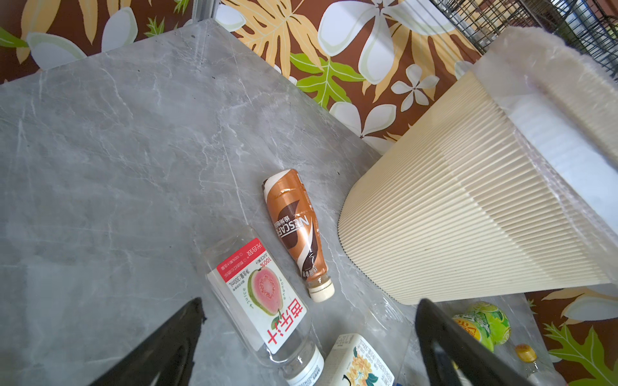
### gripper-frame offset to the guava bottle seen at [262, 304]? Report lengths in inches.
1.7 inches left / 3.8 inches down / 3.0 inches forward

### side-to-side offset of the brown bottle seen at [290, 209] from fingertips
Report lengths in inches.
0.8 inches left

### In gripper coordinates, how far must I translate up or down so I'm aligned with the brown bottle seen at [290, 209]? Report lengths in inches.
2.2 inches down

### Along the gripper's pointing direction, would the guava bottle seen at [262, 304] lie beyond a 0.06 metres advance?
yes

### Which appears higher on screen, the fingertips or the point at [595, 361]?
the fingertips

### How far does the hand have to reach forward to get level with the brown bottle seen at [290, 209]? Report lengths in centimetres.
17.1 centimetres

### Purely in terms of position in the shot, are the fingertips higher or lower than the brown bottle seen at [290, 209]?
lower

